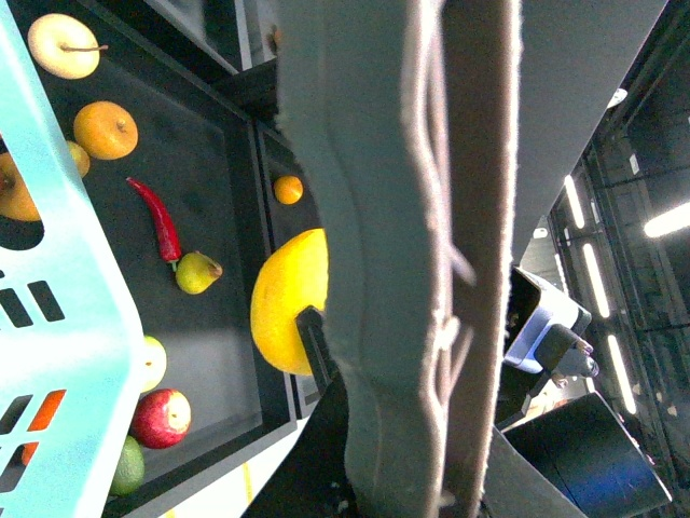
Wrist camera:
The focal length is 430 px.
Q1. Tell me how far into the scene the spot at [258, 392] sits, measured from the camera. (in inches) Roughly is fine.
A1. Maybe 35 in.

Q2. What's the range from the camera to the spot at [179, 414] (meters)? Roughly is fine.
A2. The camera is 0.60 m from the spot at [179, 414].

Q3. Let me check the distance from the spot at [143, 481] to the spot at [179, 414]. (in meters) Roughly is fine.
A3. They're about 0.10 m apart.

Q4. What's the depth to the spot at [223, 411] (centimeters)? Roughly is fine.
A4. About 77 cm.

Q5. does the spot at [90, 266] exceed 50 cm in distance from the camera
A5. no

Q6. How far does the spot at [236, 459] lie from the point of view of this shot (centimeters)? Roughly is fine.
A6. Around 70 cm.

